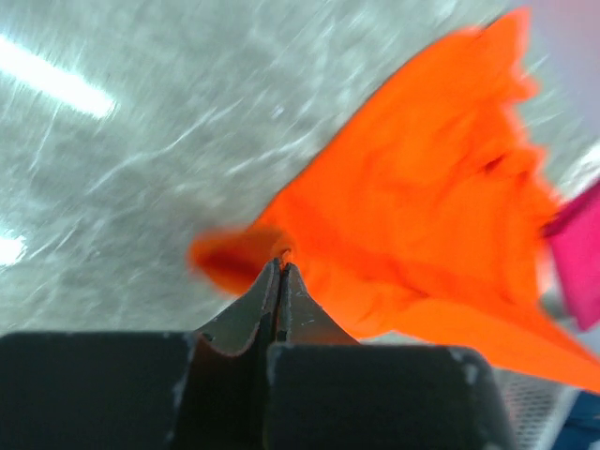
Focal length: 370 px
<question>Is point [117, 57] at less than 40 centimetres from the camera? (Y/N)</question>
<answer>Y.</answer>
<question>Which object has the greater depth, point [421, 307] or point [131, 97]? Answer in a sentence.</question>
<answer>Between point [421, 307] and point [131, 97], the greater distance from the camera belongs to point [421, 307].</answer>
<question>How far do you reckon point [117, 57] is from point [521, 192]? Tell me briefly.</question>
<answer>The distance from point [117, 57] to point [521, 192] is 51.7 centimetres.</answer>
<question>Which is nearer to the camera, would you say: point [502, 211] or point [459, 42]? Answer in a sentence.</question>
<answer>Weighing point [502, 211] against point [459, 42] for camera distance, the nearer is point [459, 42].</answer>
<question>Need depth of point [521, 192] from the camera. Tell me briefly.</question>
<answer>Point [521, 192] lies at roughly 51.3 centimetres from the camera.</answer>
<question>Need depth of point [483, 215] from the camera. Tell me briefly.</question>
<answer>The depth at point [483, 215] is 48.6 centimetres.</answer>
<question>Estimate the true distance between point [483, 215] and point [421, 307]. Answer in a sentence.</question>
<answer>The direct distance between point [483, 215] and point [421, 307] works out to 16.5 centimetres.</answer>
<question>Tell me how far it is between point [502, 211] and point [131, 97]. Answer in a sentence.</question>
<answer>The direct distance between point [502, 211] and point [131, 97] works out to 48.3 centimetres.</answer>
